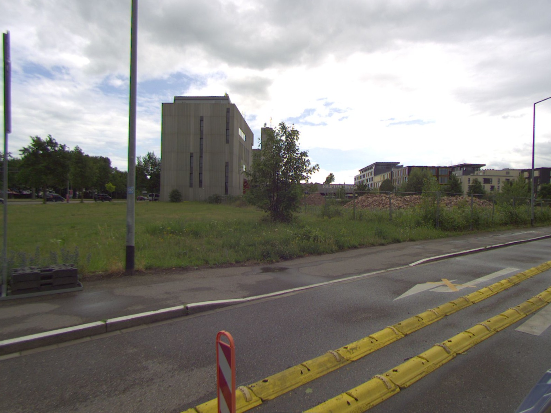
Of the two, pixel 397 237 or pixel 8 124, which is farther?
pixel 397 237

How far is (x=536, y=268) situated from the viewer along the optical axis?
25.2 feet

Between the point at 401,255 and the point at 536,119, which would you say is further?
the point at 536,119

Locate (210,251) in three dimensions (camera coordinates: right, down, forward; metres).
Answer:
(-1.59, 1.07, 8.51)

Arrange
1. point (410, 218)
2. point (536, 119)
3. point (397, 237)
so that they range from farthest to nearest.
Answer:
1. point (536, 119)
2. point (410, 218)
3. point (397, 237)

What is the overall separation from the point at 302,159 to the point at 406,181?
61.1 metres

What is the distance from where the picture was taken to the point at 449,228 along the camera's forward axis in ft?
53.2

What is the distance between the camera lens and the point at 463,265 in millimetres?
8350

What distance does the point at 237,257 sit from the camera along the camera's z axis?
26.9 ft

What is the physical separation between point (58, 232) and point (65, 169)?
49.4 metres

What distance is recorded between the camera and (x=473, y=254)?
10248 millimetres

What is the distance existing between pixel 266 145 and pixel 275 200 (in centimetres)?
284

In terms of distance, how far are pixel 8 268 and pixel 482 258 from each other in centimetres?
1078

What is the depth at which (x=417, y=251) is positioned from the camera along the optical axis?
10173mm

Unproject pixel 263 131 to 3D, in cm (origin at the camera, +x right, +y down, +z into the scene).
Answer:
(-64, -391, 1861)

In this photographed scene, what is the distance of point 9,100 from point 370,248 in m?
9.29

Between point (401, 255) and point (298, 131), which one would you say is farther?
point (298, 131)

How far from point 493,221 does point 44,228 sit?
76.6ft

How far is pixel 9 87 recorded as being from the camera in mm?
4507

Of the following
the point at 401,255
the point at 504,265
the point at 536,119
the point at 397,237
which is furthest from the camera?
the point at 536,119

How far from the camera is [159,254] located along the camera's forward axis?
26.6 ft

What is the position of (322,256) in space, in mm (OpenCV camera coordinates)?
(1299, 1310, 9290)

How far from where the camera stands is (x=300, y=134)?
18.7 metres
